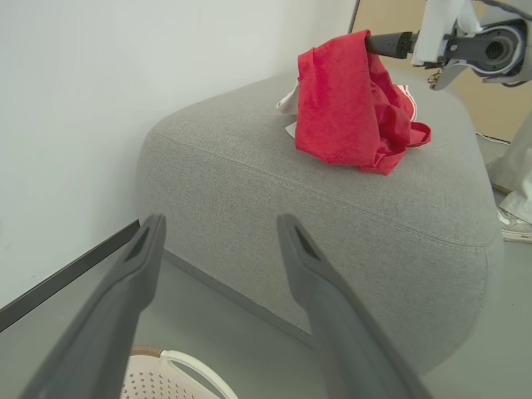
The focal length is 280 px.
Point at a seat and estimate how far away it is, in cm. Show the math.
Location: (320, 214)
Edges: (154, 127), (501, 258)
Size in the image = √((501 − 154)² + (258 − 127)²) = 371 px
Physical size ≈ 49.8 cm
Depth = focal length × physical size ÷ size in the image = 280 × 49.8 ÷ 371 = 37.6 cm
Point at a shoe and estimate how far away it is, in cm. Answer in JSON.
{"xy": [519, 231], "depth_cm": 74.5}
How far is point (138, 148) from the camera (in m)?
0.615
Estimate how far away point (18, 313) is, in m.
0.497
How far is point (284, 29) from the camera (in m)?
0.947
